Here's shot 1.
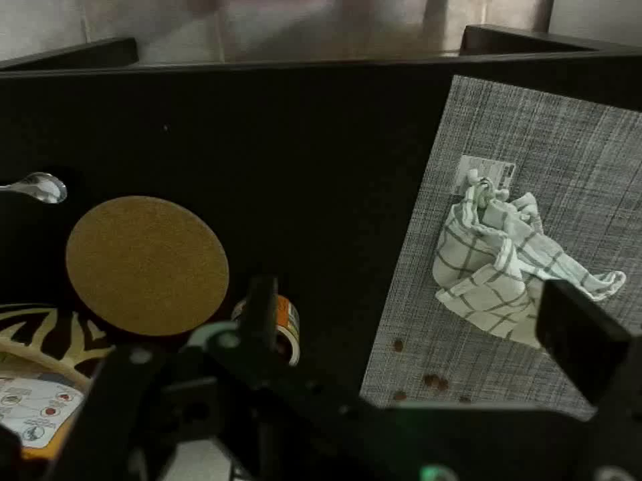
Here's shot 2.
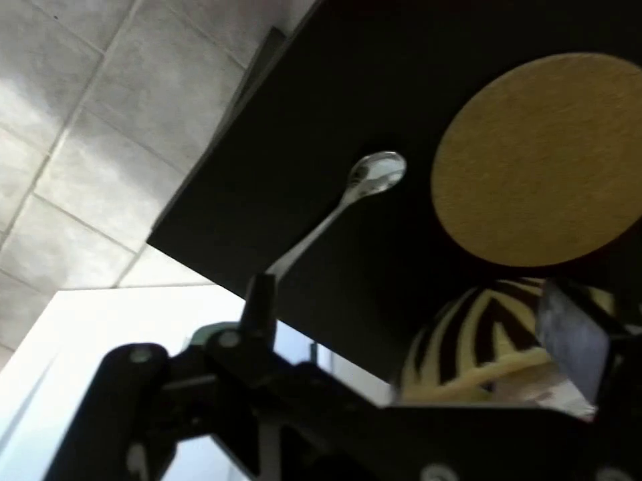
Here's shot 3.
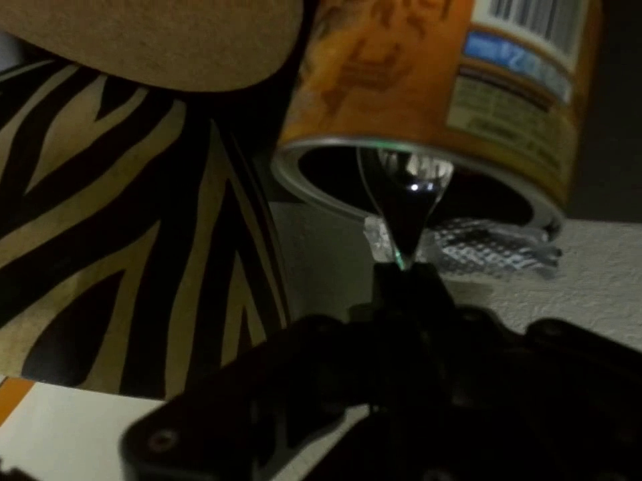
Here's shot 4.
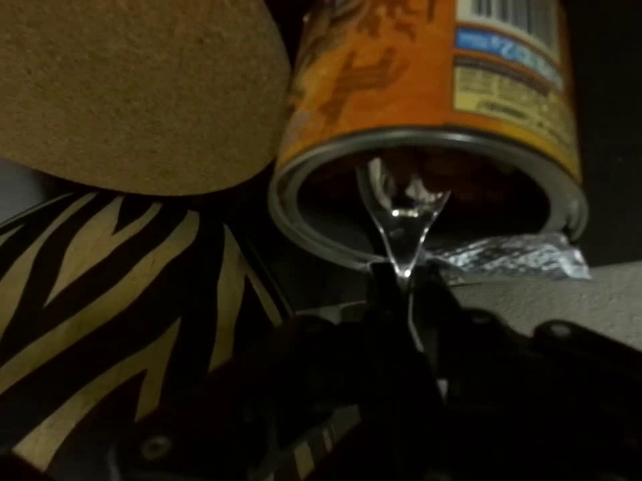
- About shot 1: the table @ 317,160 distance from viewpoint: 508 millimetres
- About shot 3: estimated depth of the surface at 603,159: 217 millimetres
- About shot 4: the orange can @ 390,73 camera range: 105 millimetres
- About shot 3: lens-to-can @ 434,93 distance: 97 millimetres
